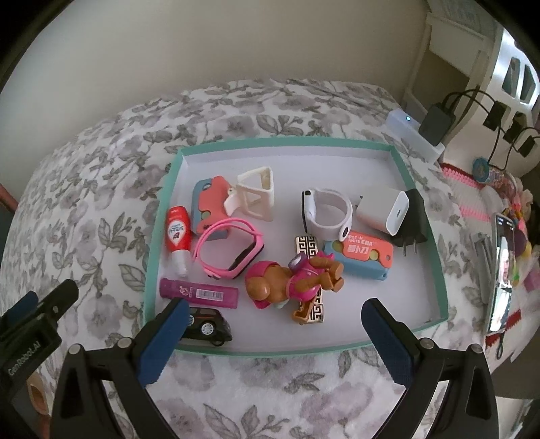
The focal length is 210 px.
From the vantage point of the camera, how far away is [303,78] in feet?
1.300

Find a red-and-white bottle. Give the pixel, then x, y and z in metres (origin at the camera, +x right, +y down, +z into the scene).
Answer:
(177, 233), at (-0.098, -0.004, 0.197)

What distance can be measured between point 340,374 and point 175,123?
0.451 meters

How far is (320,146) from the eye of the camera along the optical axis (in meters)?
0.247

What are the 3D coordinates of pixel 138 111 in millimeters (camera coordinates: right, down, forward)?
(-334, -313, 361)

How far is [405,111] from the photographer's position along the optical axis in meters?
0.429

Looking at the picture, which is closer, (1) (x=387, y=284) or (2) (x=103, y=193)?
(1) (x=387, y=284)

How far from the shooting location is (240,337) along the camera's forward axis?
17.5 cm

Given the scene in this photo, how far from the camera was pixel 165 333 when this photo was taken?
7.6 cm

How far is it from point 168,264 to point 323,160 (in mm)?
228

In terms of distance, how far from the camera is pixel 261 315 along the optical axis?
18.3 centimetres

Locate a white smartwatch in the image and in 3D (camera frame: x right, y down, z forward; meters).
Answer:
(329, 211), at (0.062, -0.029, 0.225)

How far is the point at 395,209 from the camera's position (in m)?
0.172

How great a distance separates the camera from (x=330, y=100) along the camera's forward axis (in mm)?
329

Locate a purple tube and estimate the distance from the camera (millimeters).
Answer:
(199,292), 182 millimeters

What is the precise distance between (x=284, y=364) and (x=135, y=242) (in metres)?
0.221

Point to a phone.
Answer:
[503, 270]

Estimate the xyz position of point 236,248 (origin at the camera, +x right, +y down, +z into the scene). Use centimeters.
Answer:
(-3.8, 1.1, 21.0)

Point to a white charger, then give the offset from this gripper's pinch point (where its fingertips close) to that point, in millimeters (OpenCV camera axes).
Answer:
[385,209], offset (104, -63, 47)

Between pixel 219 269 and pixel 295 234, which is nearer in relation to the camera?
pixel 219 269

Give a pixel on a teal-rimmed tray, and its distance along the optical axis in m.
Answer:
(405, 170), 0.221 m

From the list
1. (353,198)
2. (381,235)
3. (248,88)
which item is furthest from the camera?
(248,88)
